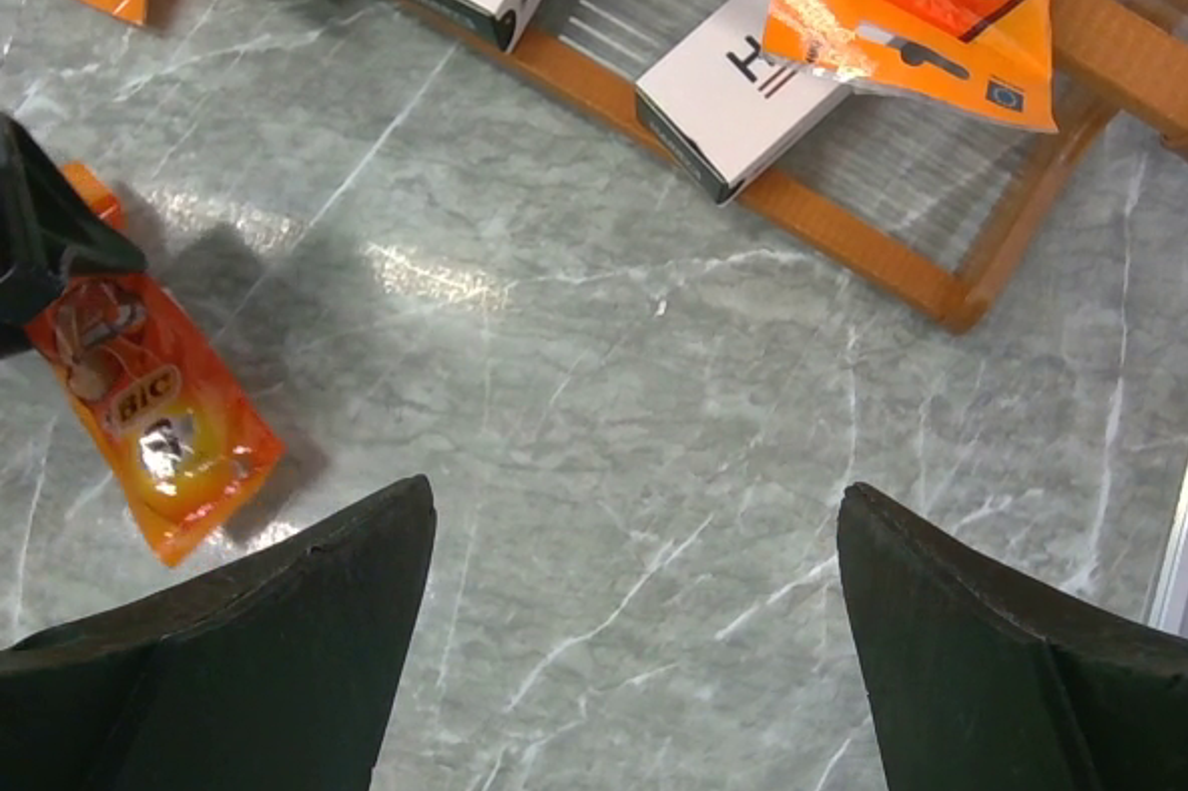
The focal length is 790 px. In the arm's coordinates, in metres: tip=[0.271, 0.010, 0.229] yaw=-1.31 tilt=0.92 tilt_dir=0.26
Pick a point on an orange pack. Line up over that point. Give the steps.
Orange pack: pixel (920, 9)
Going straight down, the gripper lands at: (652, 463)
Offset right in the image ≈ 0.068 m
Offset up in the image ≈ 0.114 m
Image right, in the arm's axes = (cos(yaw), sin(yaw)) = (cos(-1.31), sin(-1.31)) = (0.258, -0.966)
Image up, in the arm's axes = (-sin(yaw), cos(yaw)) = (0.966, 0.258)
Move = offset right × image right + offset up × image up = 0.068 × (0.258, -0.966) + 0.114 × (0.966, 0.258) = (0.128, -0.036) m
New position = tip + move = (0.271, 0.010) + (0.128, -0.036) = (0.399, -0.026) m
Length of the move = √(0.128² + (-0.036)²) = 0.133 m
Lined up to begin with (within 0.02 m)? 0.133 ≥ 0.02, so no
